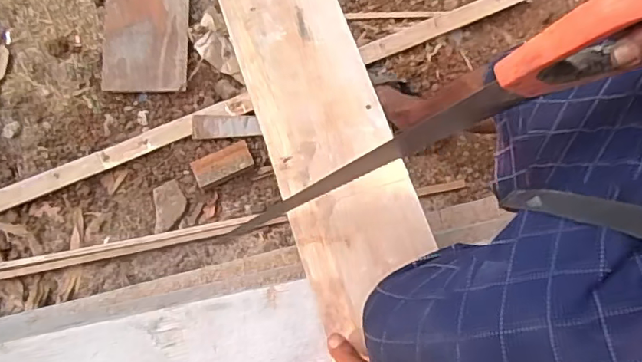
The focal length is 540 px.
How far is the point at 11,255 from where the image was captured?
3.574ft

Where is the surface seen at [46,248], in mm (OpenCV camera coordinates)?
(-578, 141, 1111)

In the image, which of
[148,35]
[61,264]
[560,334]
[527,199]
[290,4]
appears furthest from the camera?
[148,35]

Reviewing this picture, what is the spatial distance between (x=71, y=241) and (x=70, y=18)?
54.2 cm

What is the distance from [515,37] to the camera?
1.265m

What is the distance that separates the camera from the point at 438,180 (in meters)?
1.137

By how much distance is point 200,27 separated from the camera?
4.021 ft

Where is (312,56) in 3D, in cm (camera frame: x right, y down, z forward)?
(-1.2, -16.6, 72.2)

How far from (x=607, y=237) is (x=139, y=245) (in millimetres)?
879

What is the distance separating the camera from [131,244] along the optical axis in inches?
42.30

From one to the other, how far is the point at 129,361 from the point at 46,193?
64.2 centimetres

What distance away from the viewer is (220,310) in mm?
638

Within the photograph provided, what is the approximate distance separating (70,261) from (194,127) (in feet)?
1.223

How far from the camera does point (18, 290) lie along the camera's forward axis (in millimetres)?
1071

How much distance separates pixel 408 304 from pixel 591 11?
0.281 meters

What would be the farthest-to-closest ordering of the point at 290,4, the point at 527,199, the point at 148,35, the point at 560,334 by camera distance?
1. the point at 148,35
2. the point at 290,4
3. the point at 527,199
4. the point at 560,334

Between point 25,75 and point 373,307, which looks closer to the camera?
point 373,307

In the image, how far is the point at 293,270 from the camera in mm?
851

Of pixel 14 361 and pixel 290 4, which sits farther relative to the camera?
pixel 290 4

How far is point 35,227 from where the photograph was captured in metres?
1.123

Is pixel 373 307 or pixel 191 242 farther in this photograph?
pixel 191 242

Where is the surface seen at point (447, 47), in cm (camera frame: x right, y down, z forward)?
(28.6, -30.3, 124.0)

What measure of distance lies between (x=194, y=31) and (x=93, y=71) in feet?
0.828
